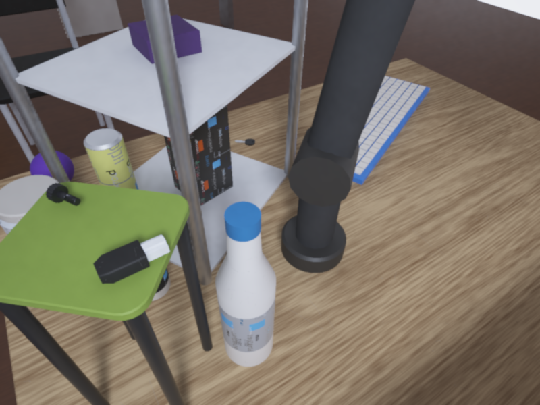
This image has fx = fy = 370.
need distance the bottle seen at x=246, y=288 to the point at x=33, y=162
No need to be exact. Tell me briefly.
It's about 49 cm.

How much depth separates the plug seen at x=129, y=259 from the bottle seen at x=246, y=288? No need to be exact. Tell me briefly.
By about 10 cm.

Let me check the distance from the can seen at x=110, y=158 to the plug seen at x=129, y=259. No need to be exact. Tell me briefly.
Looks like 35 cm.

What's the straight distance from the point at x=50, y=158 over to the bolt seen at x=61, y=194? No need to be exact. Tell me briefly.
Roughly 29 cm.

Where along the depth axis is the point at x=211, y=224, counting from the camera? No need to be exact. Tell me briefly.
About 59 cm from the camera.

Estimate the distance from the camera to the bolt seen at x=61, y=194. No need to be exact. Tell me briefly.
27 cm, roughly.

